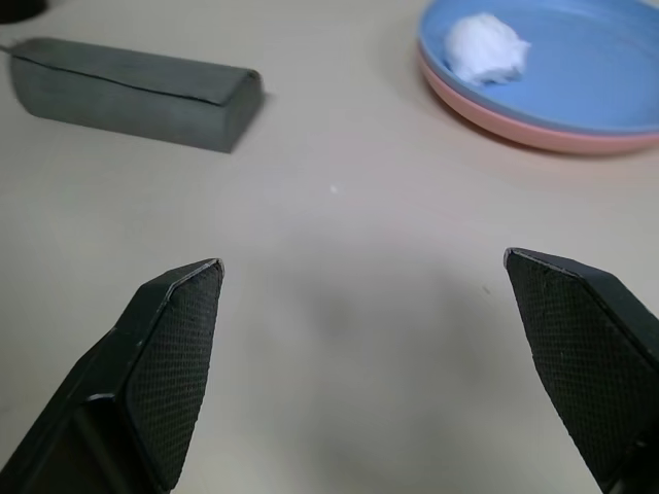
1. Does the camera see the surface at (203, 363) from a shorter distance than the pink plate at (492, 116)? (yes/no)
Yes
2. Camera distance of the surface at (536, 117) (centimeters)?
23.8 centimeters
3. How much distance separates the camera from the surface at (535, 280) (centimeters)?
8.9 centimeters
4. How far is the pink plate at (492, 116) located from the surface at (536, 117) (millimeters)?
27 millimeters
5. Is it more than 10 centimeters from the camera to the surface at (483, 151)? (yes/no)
Yes
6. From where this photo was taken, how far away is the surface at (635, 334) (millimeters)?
61 millimeters
